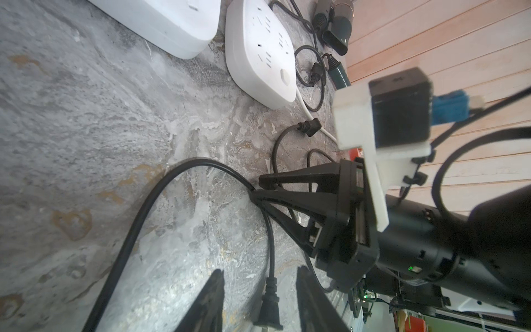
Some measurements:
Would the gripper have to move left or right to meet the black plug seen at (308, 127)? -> right
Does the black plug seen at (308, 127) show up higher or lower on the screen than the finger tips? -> higher
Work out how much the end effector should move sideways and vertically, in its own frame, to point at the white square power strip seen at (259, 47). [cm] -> 0.2 cm to the left, 10.6 cm up
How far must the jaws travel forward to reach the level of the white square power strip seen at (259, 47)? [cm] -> approx. 15.0 cm
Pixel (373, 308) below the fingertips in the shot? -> yes
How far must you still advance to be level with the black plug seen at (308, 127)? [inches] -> approx. 8.6 in
